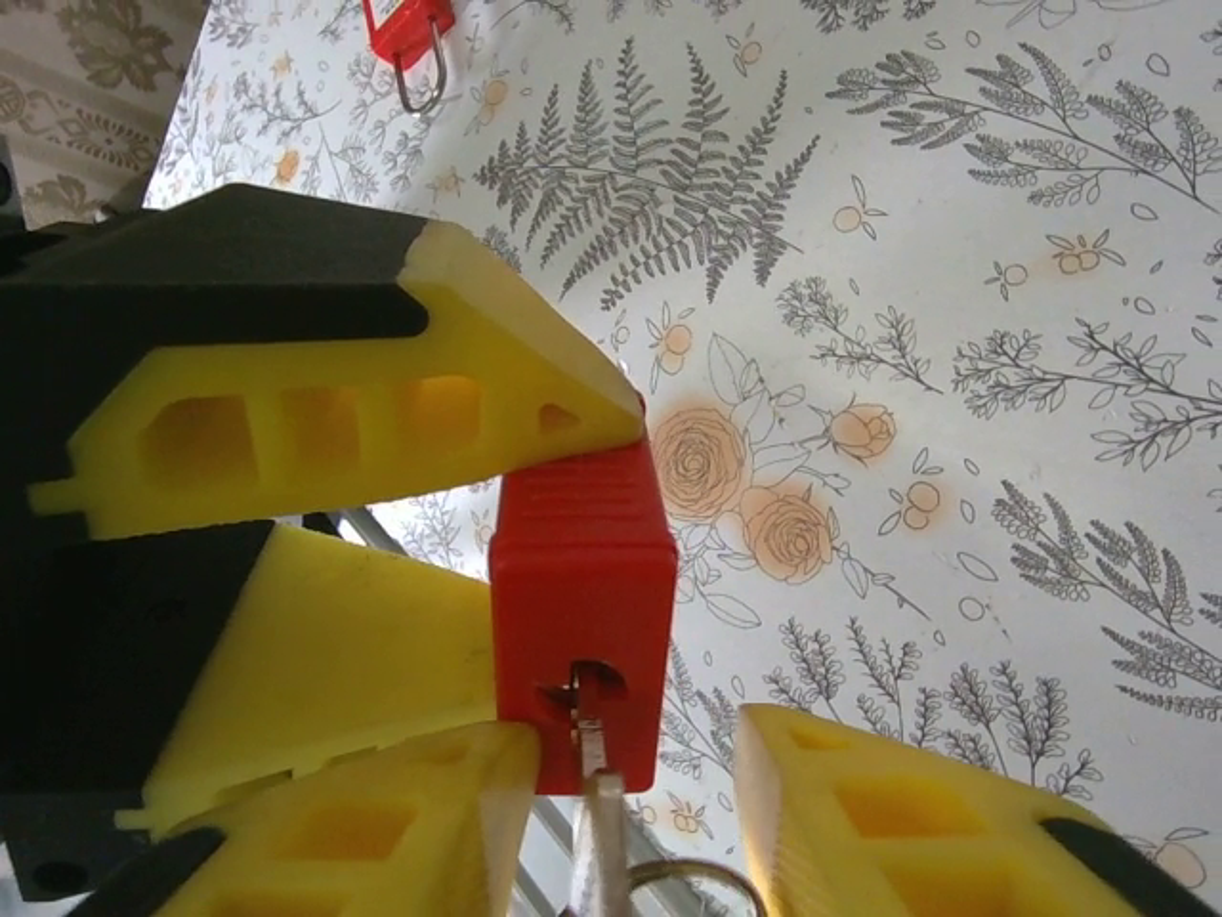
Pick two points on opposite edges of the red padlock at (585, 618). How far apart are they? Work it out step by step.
Real size ≈ 2.0 cm
Opposite edges: (493, 623), (672, 614)
Size in the image = √((672 − 493)² + (623 − 614)²) = 179 px
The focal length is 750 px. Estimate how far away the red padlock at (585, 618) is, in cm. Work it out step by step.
Depth = focal length × real size / size in the image = 750 × 2.0 / 179 = 8.4 cm
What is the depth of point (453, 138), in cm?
34.0
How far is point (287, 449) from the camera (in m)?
0.078
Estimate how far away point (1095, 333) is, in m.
0.187
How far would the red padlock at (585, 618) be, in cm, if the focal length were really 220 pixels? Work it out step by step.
Depth = focal length × real size / size in the image = 220 × 2.0 / 179 = 2.5 cm
